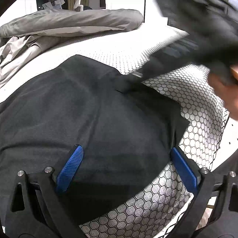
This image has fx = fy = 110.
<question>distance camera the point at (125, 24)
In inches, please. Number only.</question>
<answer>19.4</answer>
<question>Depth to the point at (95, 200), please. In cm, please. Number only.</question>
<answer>10.3</answer>
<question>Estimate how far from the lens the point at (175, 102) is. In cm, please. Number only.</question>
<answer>16.1</answer>
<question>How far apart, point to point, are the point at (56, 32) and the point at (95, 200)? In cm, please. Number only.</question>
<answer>69.4</answer>
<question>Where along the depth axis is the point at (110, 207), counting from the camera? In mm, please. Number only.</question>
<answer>101</answer>
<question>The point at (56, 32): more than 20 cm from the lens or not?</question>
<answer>Yes</answer>
